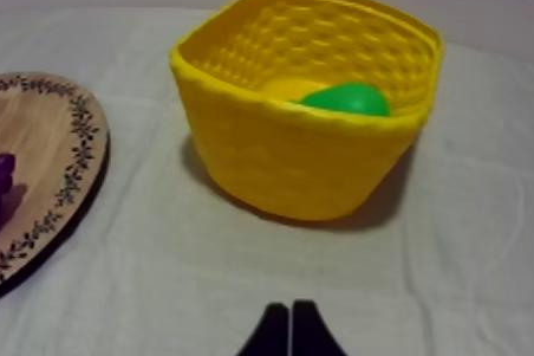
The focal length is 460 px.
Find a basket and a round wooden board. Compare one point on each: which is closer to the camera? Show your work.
Basket: pixel (299, 40), depth ~ 44.5 cm
Round wooden board: pixel (37, 120), depth ~ 37.8 cm
Compare the depths: 37.8 < 44.5
Closer: round wooden board
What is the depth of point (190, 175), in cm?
36.5
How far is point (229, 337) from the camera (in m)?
0.27
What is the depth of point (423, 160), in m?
0.42
